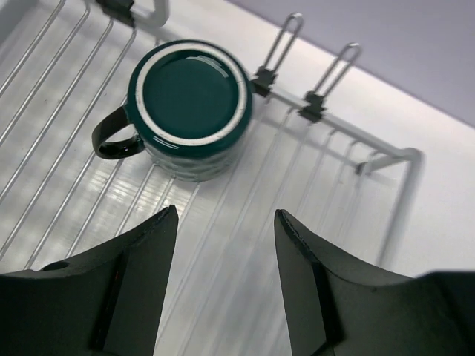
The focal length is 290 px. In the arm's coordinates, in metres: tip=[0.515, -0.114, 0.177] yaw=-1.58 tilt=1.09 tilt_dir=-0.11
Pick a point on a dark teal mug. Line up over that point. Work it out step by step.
Dark teal mug: at (188, 107)
Spot straight below the gripper: (200, 226)
Error right in the image ≈ -0.021 m
Error up in the image ≈ 0.068 m
Image right, in the arm's axes = (cos(yaw), sin(yaw)) = (cos(-1.58), sin(-1.58)) = (-0.009, -1.000)
Image up, in the arm's axes = (-sin(yaw), cos(yaw)) = (1.000, -0.009)
Move = error right × image right + error up × image up = -0.021 × (-0.009, -1.000) + 0.068 × (1.000, -0.009) = (0.068, 0.020) m
Goal = tip + move = (0.515, -0.114) + (0.068, 0.020) = (0.583, -0.094) m
Distance to move = √(0.068² + 0.020²) = 0.071 m
Lined up before the move (within 0.02 m)? 0.071 ≥ 0.02, so no
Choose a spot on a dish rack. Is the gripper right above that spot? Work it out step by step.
Dish rack: at (70, 57)
Spot straight below the gripper: (200, 226)
Error right in the image ≈ -0.145 m
Error up in the image ≈ 0.173 m
Image right, in the arm's axes = (cos(yaw), sin(yaw)) = (cos(-1.58), sin(-1.58)) = (-0.009, -1.000)
Image up, in the arm's axes = (-sin(yaw), cos(yaw)) = (1.000, -0.009)
Move = error right × image right + error up × image up = -0.145 × (-0.009, -1.000) + 0.173 × (1.000, -0.009) = (0.174, 0.143) m
Goal = tip + move = (0.515, -0.114) + (0.174, 0.143) = (0.689, 0.029) m
Distance to move = √(0.174² + 0.143²) = 0.225 m
Lined up (within 0.02 m)? 0.225 ≥ 0.02, so no
